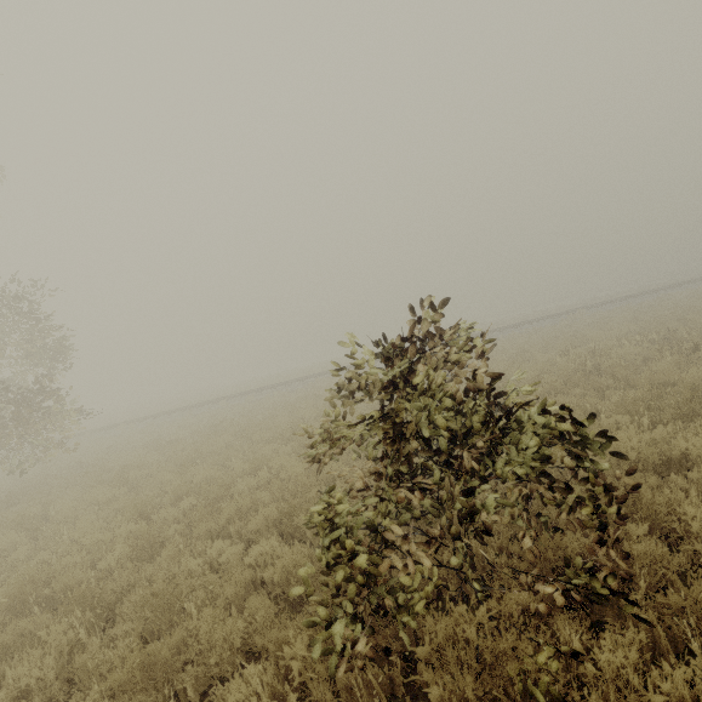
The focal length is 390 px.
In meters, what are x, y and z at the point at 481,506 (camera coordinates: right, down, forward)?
(0.91, 1.09, 2.67)

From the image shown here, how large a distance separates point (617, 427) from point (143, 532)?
8.72 metres

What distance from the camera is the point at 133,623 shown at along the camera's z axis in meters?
4.48

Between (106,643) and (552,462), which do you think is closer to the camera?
(552,462)

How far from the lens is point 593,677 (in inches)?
112

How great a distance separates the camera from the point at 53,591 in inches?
224

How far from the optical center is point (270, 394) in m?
26.5

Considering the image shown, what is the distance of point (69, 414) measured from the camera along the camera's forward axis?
1569cm

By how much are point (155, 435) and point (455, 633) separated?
65.9ft

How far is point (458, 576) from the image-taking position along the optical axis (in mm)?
3907

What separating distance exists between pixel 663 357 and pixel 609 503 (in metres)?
8.94

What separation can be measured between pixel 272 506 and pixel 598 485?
5.25 m

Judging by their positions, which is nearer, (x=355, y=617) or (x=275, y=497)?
(x=355, y=617)

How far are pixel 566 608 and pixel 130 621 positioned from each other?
15.5ft

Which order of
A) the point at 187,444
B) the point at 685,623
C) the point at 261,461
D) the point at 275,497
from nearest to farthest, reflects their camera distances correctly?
1. the point at 685,623
2. the point at 275,497
3. the point at 261,461
4. the point at 187,444

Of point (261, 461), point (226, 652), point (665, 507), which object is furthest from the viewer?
point (261, 461)

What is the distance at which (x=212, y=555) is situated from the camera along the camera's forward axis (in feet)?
18.9

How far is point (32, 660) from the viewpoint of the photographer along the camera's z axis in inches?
168

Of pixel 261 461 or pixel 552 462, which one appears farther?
pixel 261 461

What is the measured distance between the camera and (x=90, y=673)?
3871 millimetres

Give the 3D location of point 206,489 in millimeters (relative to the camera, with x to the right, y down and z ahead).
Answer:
(-3179, 3076, 8435)
